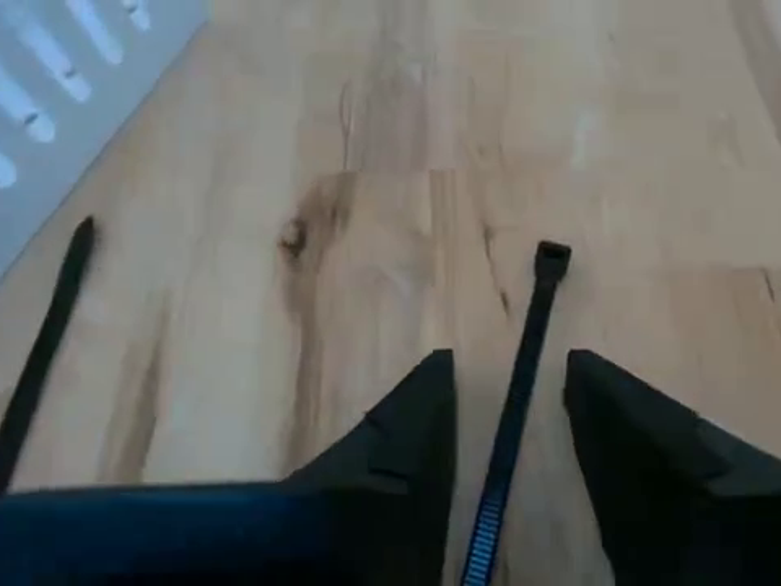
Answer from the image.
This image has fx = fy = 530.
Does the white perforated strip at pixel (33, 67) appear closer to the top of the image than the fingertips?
Yes.
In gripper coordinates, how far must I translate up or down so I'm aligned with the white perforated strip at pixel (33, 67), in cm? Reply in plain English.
It's 6.2 centimetres up.
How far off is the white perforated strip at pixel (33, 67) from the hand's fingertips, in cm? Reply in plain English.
I estimate 13.5 centimetres.
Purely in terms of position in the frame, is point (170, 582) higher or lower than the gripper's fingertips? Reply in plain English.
Point (170, 582) is lower in the frame.
